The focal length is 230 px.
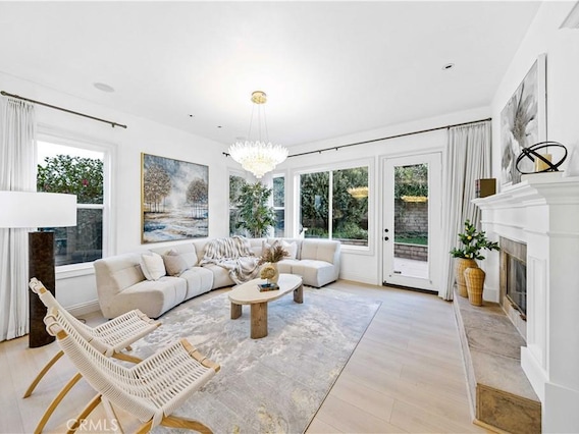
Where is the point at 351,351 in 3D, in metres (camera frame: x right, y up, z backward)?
(0.60, -1.33, -2.26)

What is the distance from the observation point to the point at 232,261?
14.4 feet

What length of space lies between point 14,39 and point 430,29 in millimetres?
3715

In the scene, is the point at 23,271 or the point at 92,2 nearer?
the point at 92,2

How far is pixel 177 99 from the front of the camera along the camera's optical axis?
10.3 ft

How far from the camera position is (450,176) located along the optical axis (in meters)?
3.59

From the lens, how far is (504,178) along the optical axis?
8.40ft

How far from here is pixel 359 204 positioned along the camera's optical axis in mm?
4767

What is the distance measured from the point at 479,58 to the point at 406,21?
111 centimetres

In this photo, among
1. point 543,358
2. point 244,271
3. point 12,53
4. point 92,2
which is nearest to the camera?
point 543,358

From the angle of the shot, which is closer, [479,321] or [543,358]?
[543,358]

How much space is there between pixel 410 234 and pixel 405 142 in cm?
167

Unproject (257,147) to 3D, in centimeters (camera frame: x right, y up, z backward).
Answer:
(-44, 95, -309)

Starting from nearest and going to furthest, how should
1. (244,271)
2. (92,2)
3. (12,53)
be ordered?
(92,2) → (12,53) → (244,271)

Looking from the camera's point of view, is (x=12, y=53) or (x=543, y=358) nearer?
(x=543, y=358)

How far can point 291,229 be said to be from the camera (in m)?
5.58

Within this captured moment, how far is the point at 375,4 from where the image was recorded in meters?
1.72

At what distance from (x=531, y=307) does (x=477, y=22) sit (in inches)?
89.2

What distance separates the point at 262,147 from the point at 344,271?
3.06 m

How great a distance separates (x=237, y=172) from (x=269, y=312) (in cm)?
357

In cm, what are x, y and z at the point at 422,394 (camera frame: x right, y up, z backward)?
(100, -134, -174)

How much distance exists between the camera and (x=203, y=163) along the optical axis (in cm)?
477

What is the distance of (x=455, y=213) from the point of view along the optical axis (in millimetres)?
3526
